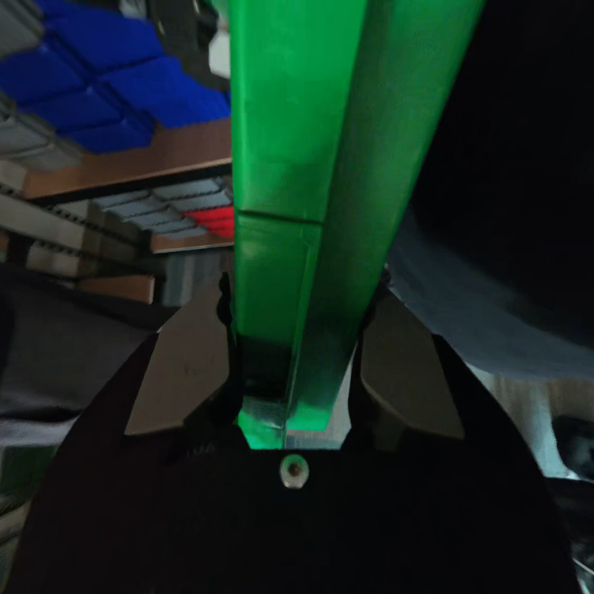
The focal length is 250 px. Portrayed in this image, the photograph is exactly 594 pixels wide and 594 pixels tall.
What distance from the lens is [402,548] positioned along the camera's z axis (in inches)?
1.59

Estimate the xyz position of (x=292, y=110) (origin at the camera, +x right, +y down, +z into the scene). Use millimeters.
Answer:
(-1, -43, 57)

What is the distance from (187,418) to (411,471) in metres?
0.05

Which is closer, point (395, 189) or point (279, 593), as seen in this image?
point (279, 593)

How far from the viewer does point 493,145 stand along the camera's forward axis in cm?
14.8

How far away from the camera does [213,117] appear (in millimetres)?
735

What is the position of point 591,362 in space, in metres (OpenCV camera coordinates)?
(0.221, 0.049, 0.187)

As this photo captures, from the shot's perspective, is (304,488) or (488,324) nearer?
(304,488)

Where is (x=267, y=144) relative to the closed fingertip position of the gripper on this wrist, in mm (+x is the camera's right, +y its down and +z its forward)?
(-7, -22, -91)

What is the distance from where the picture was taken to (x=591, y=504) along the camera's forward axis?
58.7 cm

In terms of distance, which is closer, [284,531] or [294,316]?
[284,531]

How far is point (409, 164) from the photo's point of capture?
0.07 m

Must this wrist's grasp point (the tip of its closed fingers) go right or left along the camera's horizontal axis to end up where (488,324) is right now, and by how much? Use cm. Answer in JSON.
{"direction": "right", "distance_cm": 17.9}

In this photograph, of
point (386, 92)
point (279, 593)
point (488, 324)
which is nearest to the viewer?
point (279, 593)

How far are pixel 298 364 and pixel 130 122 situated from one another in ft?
3.07

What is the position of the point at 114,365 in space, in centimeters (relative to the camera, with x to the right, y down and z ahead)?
(-34.5, 13.0, 47.1)

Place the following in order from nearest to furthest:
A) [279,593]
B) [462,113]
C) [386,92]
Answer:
[279,593], [386,92], [462,113]

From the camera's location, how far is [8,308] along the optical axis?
37.8cm

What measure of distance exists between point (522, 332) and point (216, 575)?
261mm

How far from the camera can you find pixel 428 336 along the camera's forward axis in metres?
0.09

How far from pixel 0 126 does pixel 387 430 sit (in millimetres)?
1176

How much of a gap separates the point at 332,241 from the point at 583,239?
15.0cm

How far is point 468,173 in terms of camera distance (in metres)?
0.17

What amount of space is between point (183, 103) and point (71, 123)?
35.1 cm

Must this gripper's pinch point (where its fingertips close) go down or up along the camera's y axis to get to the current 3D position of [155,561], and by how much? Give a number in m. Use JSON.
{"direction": "down", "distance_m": 0.057}

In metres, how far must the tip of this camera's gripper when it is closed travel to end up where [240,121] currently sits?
0.10

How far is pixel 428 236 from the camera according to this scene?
226 mm
